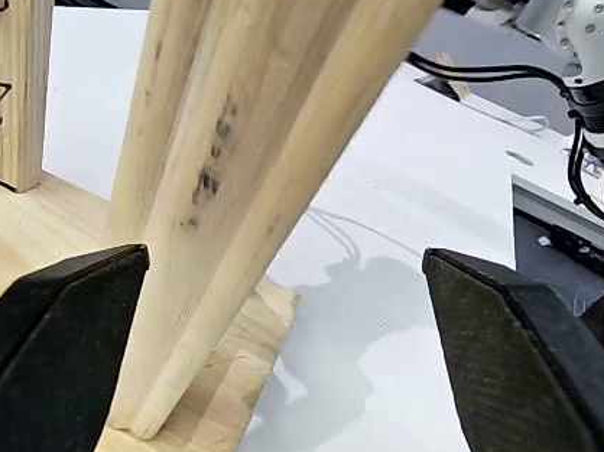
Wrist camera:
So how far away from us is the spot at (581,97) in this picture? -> 32.1 cm
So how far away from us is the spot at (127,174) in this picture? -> 13.5 cm
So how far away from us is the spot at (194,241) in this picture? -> 12.5 cm
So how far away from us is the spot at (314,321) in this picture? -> 29.5 cm
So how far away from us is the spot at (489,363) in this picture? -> 7.1 cm
